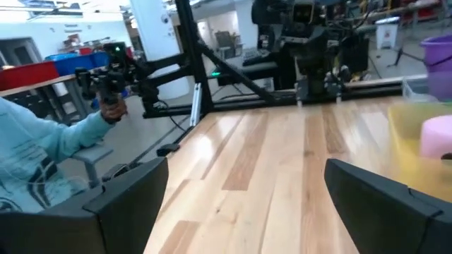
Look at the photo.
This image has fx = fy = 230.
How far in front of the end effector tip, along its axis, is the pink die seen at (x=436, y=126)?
The pink die seen at (x=436, y=126): 18.0cm.
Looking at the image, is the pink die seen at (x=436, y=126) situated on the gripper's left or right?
Pretty sure it's right.
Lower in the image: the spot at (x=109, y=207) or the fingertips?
The spot at (x=109, y=207) is lower in the image.
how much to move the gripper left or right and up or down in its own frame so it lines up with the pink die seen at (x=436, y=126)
Move 26.0cm right and 4.6cm down.
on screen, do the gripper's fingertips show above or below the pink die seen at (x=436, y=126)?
The gripper's fingertips appear below the pink die seen at (x=436, y=126) in the picture.
